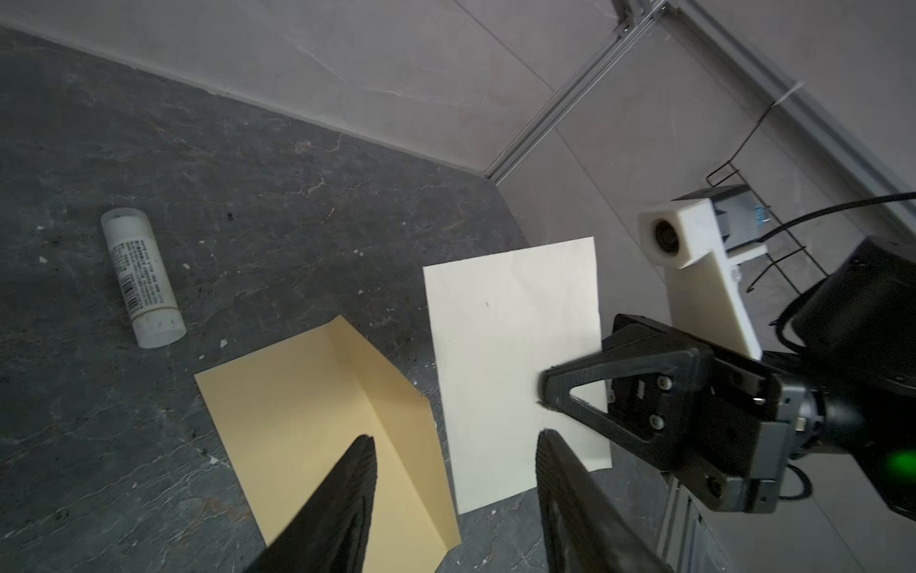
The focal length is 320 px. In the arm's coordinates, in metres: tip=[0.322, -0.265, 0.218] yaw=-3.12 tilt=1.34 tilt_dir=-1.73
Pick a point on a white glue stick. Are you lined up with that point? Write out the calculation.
White glue stick: at (150, 303)
Going straight down, the gripper lands at: (260, 554)
Offset right in the picture ≈ -0.125 m
Offset up in the picture ≈ 0.111 m
Picture right, in the arm's axes = (cos(yaw), sin(yaw)) = (cos(-3.12), sin(-3.12)) = (-1.000, -0.022)
Picture up, in the arm's axes = (-sin(yaw), cos(yaw)) = (0.022, -1.000)
Move = offset right · picture right + offset up · picture up = -0.125 · (-1.000, -0.022) + 0.111 · (0.022, -1.000) = (0.127, -0.108) m
New position = tip + move = (0.322, -0.265) + (0.127, -0.108) = (0.449, -0.373) m
Length of the move = √(0.127² + (-0.108)²) = 0.167 m
Lined up (within 0.02 m)? 0.167 ≥ 0.02, so no
